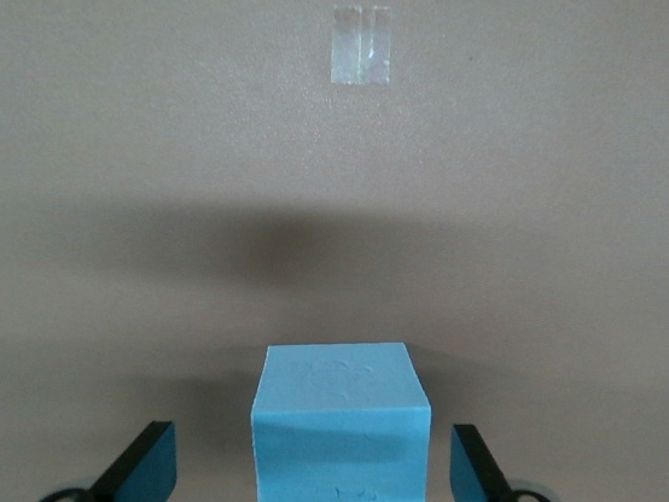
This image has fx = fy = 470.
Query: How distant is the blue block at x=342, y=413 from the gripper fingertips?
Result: 0.021 m.
